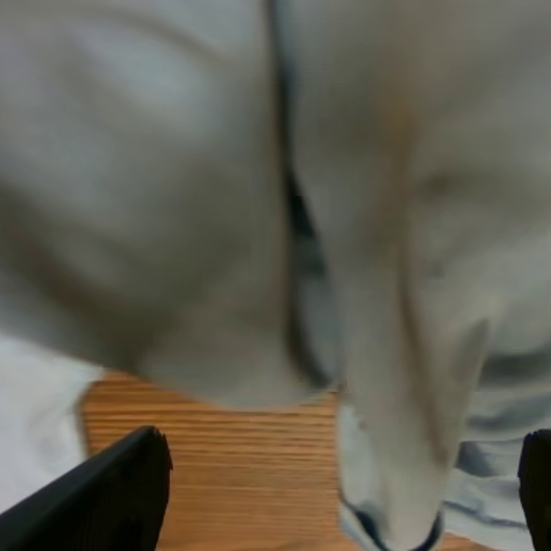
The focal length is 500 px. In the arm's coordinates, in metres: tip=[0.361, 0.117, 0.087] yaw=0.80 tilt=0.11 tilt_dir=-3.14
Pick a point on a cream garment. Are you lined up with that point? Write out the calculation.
Cream garment: at (550, 273)
Where the gripper would land: (364, 276)
Offset right in the picture ≈ 0.068 m
Offset up in the picture ≈ 0.005 m
Picture right, in the arm's axes = (cos(yaw), sin(yaw)) = (cos(0.80), sin(0.80)) = (0.697, 0.717)
Picture up, in the arm's axes = (-sin(yaw), cos(yaw)) = (-0.717, 0.697)
Move = offset right * picture right + offset up * picture up = 0.068 * (0.697, 0.717) + 0.005 * (-0.717, 0.697) = (0.044, 0.052) m
Target = tip + move = (0.361, 0.117) + (0.044, 0.052) = (0.405, 0.169) m
Distance to move = sqrt(0.044^2 + 0.052^2) = 0.068 m
Lined up (within 0.02 m)? 0.068 >= 0.02, so no
